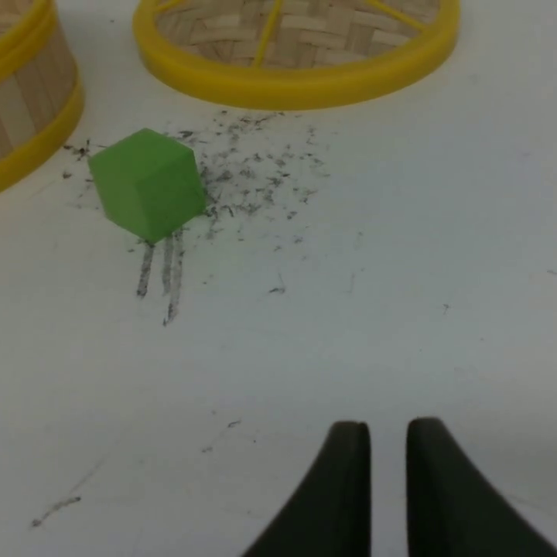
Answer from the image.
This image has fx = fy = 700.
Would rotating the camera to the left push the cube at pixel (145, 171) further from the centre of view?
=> no
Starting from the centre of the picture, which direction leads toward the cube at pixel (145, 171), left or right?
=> left
